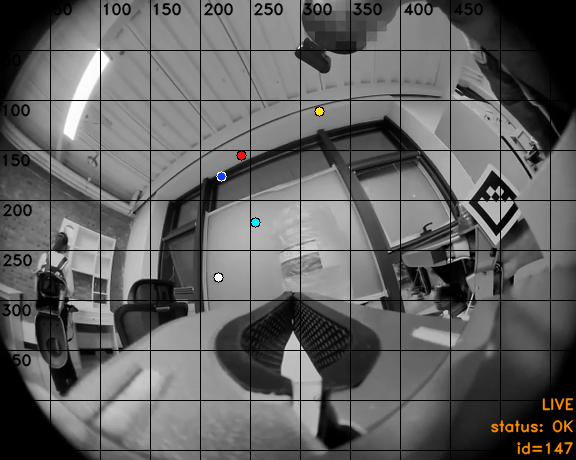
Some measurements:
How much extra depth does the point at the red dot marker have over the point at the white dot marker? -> Around 0.32 m, I think.
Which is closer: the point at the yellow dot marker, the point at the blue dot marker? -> Pretty sure it's the point at the yellow dot marker.
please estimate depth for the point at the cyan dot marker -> 1.31 m from the camera.
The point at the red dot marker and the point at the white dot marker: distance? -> My estimate is 1.46 m.
